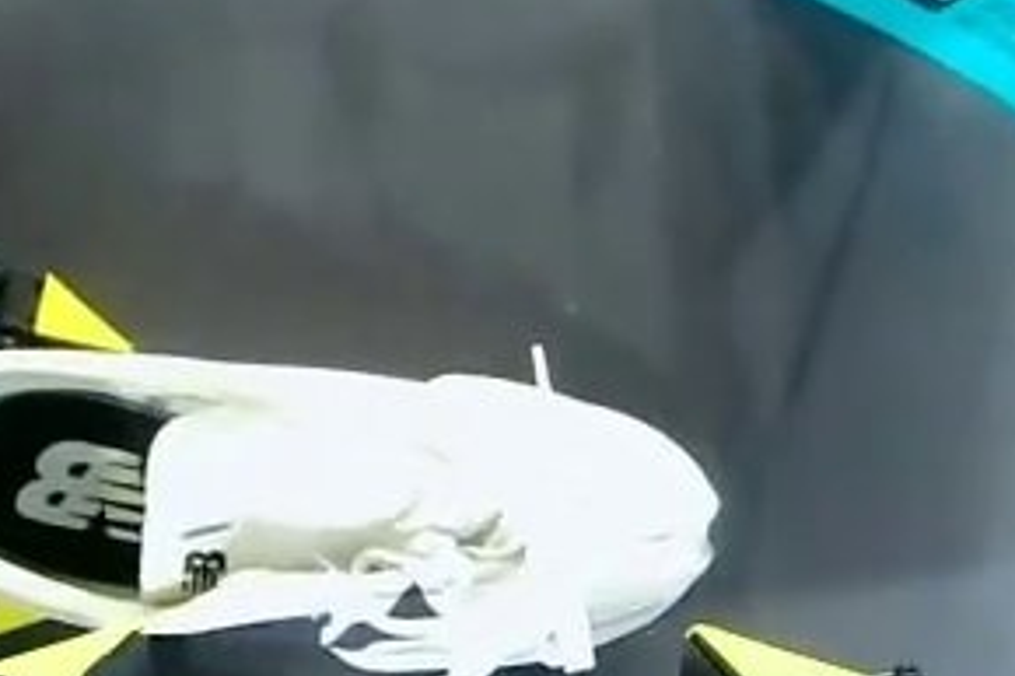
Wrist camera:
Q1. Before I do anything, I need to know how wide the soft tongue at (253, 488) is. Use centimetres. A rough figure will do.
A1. 4 centimetres

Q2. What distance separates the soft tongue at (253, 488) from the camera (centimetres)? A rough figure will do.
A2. 18 centimetres

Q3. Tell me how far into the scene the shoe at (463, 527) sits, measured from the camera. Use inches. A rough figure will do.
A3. 8 inches

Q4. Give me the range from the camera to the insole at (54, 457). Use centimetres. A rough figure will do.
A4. 22 centimetres

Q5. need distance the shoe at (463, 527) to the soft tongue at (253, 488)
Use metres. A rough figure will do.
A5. 0.06 metres

